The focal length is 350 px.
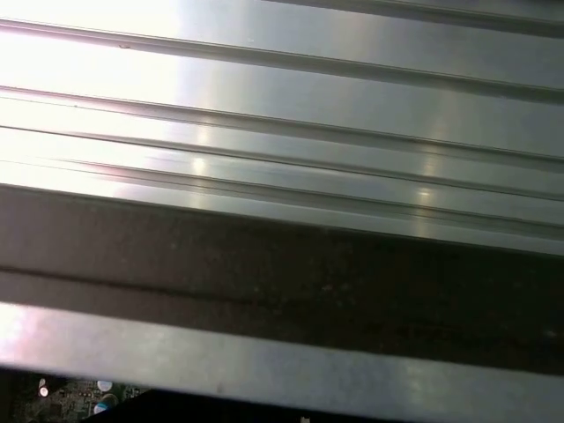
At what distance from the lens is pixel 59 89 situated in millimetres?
211

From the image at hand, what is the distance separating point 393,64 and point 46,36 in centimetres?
20.9

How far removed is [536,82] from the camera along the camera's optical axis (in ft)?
0.673

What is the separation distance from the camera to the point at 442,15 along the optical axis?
206 mm

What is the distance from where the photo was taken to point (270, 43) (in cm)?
20.2

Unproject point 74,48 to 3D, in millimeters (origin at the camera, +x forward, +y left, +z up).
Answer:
(208, 124, 102)

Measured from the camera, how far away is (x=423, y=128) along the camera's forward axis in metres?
0.207

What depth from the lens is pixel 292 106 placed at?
0.211m

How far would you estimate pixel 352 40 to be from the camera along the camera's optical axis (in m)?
0.204

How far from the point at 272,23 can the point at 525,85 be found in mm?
154

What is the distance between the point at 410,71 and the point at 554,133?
0.304 ft

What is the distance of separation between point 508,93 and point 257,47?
0.497 feet

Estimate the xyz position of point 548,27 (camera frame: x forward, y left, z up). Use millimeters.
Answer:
(204, -158, 112)

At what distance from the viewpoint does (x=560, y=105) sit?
204mm

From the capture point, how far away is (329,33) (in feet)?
0.669

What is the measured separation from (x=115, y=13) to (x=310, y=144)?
0.457 ft

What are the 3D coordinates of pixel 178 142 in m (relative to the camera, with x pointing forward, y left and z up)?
(0.212, 0.062, 0.046)
